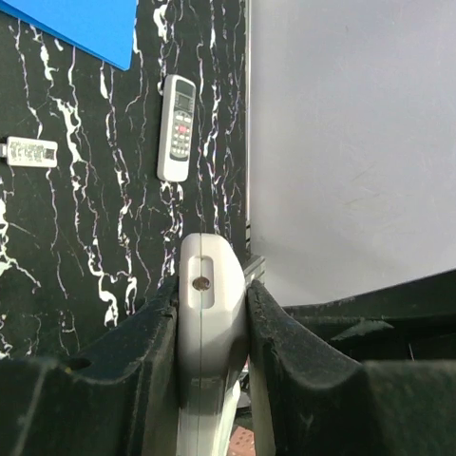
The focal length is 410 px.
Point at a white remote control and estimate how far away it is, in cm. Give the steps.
Location: (180, 89)
Endpoints: (172, 180), (180, 77)
Apparent size = sqrt((180 - 172)**2 + (180 - 77)**2) = 103 px
Real size ~ 13.2 cm
Depth = focal length * real size / apparent size = 410 * 13.2 / 103 = 52.5 cm
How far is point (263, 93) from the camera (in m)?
0.783
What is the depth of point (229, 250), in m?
0.129
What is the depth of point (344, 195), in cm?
76.1
